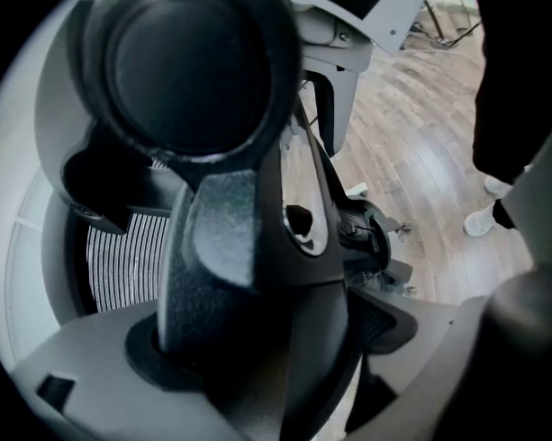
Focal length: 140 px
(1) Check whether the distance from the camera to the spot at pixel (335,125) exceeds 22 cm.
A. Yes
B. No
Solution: B. No
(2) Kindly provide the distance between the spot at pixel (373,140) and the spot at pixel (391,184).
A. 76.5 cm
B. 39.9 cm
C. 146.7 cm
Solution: B. 39.9 cm
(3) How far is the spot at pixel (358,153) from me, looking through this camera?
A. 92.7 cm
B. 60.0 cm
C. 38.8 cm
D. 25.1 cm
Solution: A. 92.7 cm
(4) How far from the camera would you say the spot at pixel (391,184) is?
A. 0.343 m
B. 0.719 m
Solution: B. 0.719 m
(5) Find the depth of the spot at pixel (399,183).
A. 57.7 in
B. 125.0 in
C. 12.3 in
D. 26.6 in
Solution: D. 26.6 in
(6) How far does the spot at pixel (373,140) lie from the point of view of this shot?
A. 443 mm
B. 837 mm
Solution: B. 837 mm
